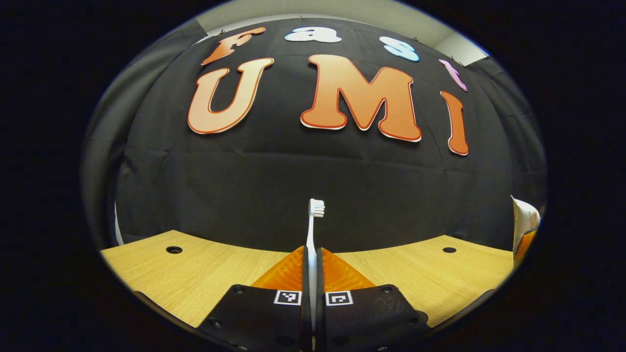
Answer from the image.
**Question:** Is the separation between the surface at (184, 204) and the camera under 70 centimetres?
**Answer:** yes

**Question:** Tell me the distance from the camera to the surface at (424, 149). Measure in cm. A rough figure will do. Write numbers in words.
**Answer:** forty-three centimetres

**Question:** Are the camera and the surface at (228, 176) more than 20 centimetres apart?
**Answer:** yes

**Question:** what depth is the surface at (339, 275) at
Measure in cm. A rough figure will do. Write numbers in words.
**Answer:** nine centimetres

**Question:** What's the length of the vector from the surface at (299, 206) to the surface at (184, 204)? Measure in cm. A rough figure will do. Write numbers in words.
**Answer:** forty-one centimetres

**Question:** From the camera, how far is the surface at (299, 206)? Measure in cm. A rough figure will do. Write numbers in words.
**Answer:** forty-three centimetres

